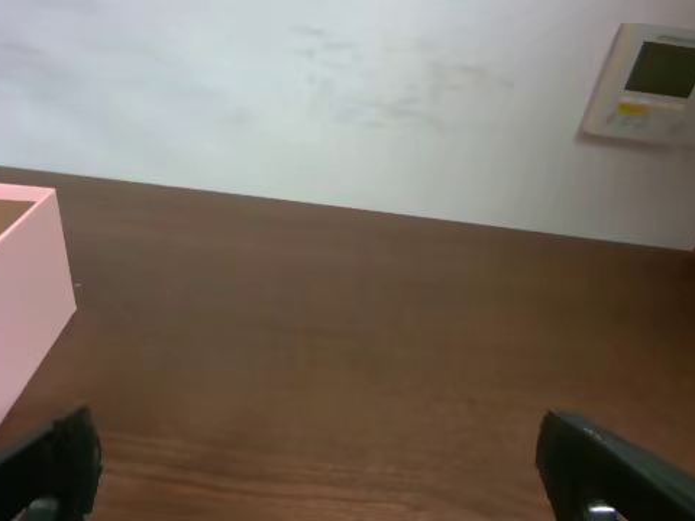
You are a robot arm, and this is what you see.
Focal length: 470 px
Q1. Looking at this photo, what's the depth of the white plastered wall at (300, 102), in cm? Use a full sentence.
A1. Along the camera's viewing axis, the white plastered wall at (300, 102) is 55.9 cm out.

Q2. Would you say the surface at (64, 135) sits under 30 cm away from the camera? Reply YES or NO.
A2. NO

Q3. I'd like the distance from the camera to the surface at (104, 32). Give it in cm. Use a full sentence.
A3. The z-distance from the camera to the surface at (104, 32) is 51.3 cm.

